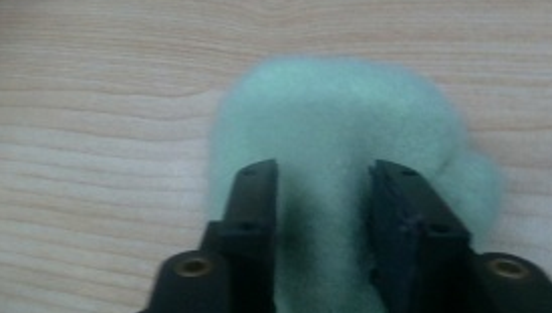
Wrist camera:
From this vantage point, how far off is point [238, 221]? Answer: 0.076 m
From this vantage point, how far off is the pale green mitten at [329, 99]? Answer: 0.102 m
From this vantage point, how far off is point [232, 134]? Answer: 0.118 m
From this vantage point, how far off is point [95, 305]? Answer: 0.126 m
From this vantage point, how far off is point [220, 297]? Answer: 0.062 m
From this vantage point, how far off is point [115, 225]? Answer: 0.139 m
